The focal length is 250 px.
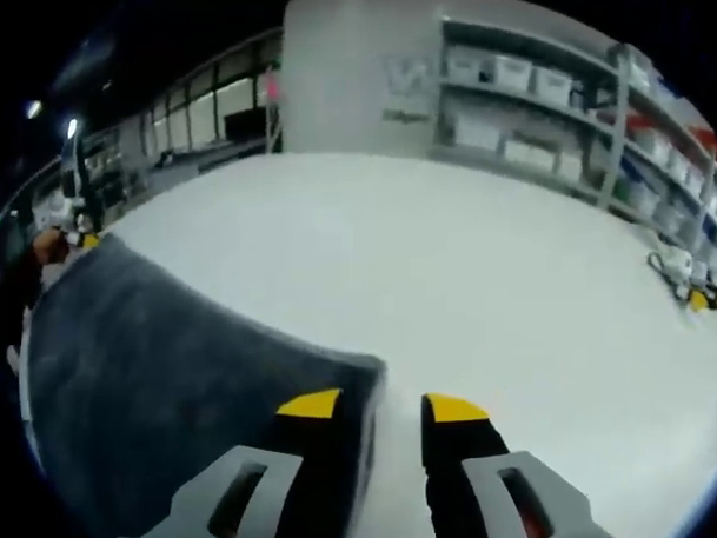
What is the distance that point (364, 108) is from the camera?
2177mm

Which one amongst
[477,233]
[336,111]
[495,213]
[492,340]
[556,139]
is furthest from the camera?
[336,111]

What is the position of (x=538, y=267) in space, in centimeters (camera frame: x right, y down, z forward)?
(20.9, -0.4, 23.6)

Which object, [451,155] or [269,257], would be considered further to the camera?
[451,155]

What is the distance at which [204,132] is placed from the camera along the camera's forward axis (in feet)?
11.36

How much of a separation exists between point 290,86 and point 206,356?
9.939 ft

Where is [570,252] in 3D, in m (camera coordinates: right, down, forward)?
(0.313, -0.030, 0.271)

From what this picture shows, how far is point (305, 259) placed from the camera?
0.25m

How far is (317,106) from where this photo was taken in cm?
227.8

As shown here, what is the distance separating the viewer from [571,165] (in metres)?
1.39

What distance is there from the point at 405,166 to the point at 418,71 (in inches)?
79.53

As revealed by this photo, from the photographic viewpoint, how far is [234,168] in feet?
2.50

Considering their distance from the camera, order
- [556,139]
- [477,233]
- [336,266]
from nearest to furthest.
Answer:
[336,266], [477,233], [556,139]

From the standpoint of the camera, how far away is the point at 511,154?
161.9 centimetres

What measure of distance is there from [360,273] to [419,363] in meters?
0.10

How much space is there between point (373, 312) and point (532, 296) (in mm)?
156

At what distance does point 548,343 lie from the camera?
148 mm

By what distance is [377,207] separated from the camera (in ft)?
1.20

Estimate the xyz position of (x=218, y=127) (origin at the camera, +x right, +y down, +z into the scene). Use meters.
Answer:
(-2.494, -2.491, 3.343)

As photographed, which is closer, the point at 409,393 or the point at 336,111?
the point at 409,393

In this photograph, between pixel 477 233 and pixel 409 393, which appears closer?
pixel 409 393

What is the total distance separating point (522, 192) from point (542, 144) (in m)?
1.99

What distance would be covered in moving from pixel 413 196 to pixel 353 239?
0.20 m
